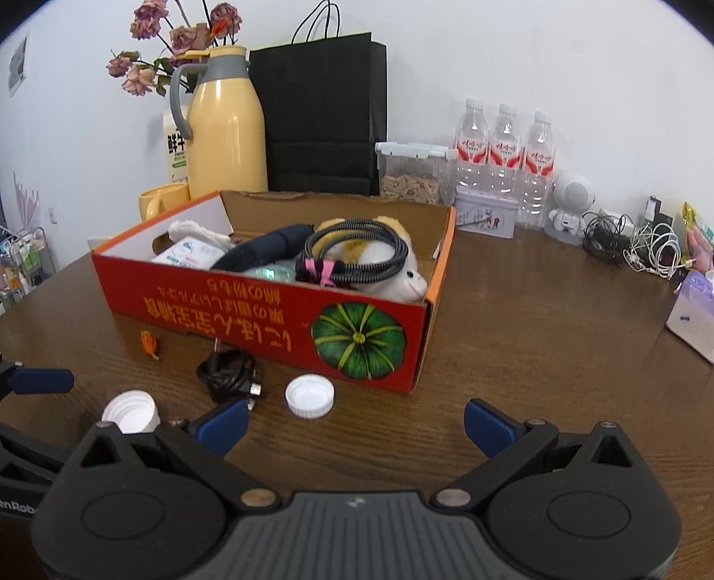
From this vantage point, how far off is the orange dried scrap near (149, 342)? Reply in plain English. 23.5 centimetres or so.
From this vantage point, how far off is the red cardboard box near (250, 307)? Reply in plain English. 21.1 centimetres or so.
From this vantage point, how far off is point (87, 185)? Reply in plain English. 87.7 centimetres or so.
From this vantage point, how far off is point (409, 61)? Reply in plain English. 47.8 centimetres or so.
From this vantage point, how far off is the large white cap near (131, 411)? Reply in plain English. 17.1 centimetres or so.
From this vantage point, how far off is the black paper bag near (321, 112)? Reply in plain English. 48.6 centimetres or so.
